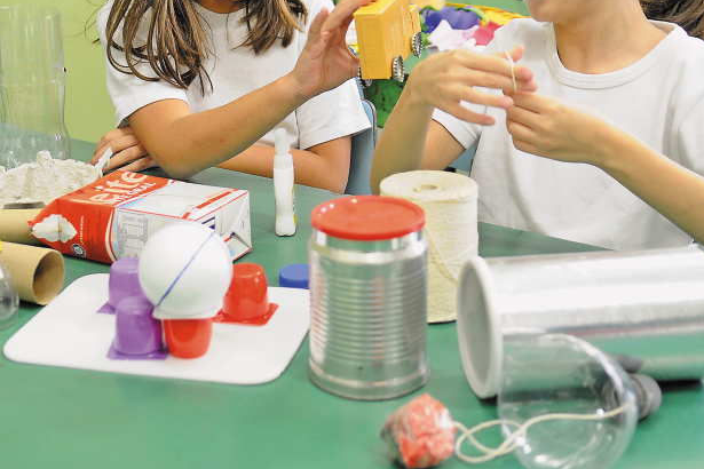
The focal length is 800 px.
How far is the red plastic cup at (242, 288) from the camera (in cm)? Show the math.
Endpoints: (243, 262), (243, 320)
True size ≈ 6.4 cm
Size in pixels = 320 − 262 = 58 px
Depth = focal length × true size ÷ size in pixels = 800 × 6.4 ÷ 58 = 88.3 cm
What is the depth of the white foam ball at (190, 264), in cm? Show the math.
Endpoints: (184, 220), (184, 319)
True size ≈ 9.5 cm
Size in pixels = 319 − 220 = 99 px
Depth = focal length × true size ÷ size in pixels = 800 × 9.5 ÷ 99 = 76.8 cm
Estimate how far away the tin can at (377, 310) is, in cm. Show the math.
Endpoints: (369, 195), (369, 400)
True size ≈ 18.5 cm
Size in pixels = 400 − 195 = 205 px
Depth = focal length × true size ÷ size in pixels = 800 × 18.5 ÷ 205 = 72.2 cm
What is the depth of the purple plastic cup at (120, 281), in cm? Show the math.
Endpoints: (130, 257), (113, 313)
True size ≈ 6.6 cm
Size in pixels = √((130 − 113)² + (313 − 257)²) = 59 px
Depth = focal length × true size ÷ size in pixels = 800 × 6.6 ÷ 59 = 89.5 cm
